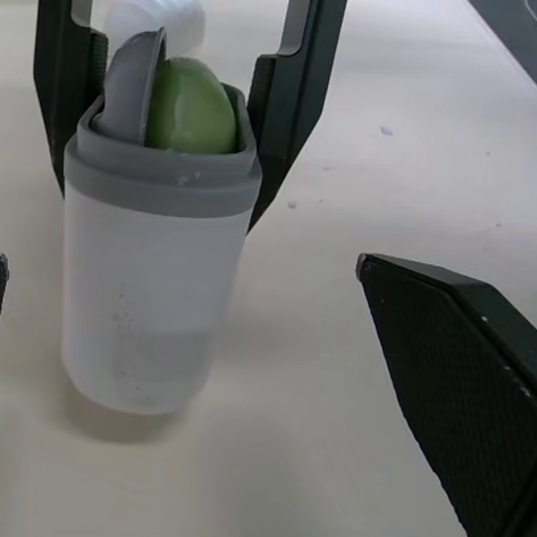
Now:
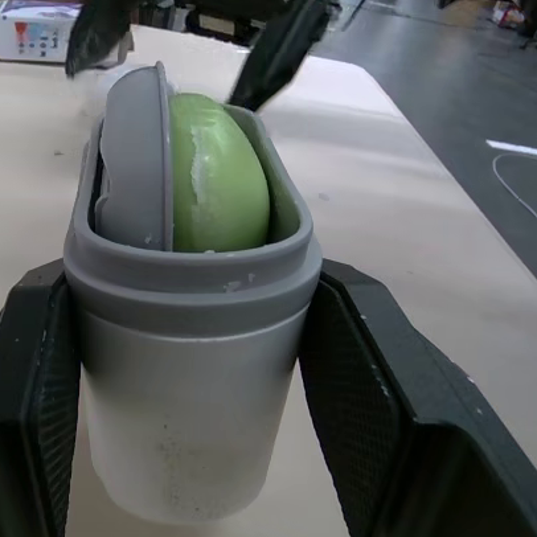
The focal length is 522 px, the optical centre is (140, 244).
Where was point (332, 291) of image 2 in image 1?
on the gripper
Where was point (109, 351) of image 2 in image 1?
on the gripper
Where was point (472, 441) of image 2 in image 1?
on the gripper
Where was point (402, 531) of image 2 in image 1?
on the gripper
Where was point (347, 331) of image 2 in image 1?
on the gripper
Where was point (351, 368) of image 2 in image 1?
on the gripper
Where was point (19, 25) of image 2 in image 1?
out of view
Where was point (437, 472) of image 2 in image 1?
on the gripper
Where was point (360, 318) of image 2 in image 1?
on the gripper
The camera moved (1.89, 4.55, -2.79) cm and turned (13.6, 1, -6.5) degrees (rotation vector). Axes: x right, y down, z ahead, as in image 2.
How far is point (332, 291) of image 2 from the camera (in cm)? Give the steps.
Same point in image 1: it moves with the camera, so can't triangulate
Depth ≈ 7.5 cm
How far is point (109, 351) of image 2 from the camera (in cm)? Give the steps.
Same point in image 1: it moves with the camera, so can't triangulate
Depth ≈ 7.8 cm
